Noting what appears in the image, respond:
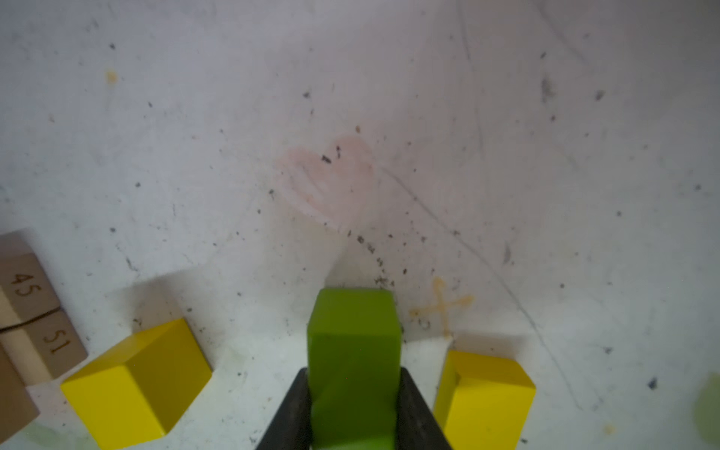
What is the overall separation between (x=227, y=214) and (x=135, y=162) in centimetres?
4.0

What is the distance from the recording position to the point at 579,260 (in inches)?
3.81

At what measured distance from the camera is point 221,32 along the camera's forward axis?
86 mm

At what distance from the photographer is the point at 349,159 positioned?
0.093m

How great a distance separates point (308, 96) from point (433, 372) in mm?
117

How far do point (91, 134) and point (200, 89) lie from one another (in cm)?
4.8

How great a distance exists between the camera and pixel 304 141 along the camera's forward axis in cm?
9.3

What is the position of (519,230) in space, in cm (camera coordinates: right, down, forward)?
(6.3, -0.3, 9.6)

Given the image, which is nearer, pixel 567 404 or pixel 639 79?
pixel 639 79

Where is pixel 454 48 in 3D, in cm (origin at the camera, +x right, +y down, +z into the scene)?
(3.4, -5.9, 8.3)

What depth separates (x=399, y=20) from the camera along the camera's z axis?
3.24 inches

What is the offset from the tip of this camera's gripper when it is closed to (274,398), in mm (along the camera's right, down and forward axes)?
(-37, 21, 26)

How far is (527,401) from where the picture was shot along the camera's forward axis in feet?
0.311

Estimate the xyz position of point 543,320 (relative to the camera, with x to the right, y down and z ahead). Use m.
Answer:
(0.079, 0.031, 0.103)

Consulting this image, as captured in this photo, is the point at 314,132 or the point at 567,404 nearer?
the point at 314,132

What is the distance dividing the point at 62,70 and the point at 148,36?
0.036 metres

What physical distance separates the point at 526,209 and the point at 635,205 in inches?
1.48

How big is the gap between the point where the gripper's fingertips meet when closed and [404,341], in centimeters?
2.9

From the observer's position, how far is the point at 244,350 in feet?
0.379

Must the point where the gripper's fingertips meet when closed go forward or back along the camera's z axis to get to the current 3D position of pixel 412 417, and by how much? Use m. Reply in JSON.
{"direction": "back", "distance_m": 0.025}

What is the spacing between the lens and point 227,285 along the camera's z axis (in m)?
0.108

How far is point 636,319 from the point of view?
0.331 ft

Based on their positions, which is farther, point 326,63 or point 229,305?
point 229,305

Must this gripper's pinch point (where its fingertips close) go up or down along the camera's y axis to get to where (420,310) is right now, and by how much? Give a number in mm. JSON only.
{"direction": "up", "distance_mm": 22}

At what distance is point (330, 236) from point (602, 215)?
0.101 m
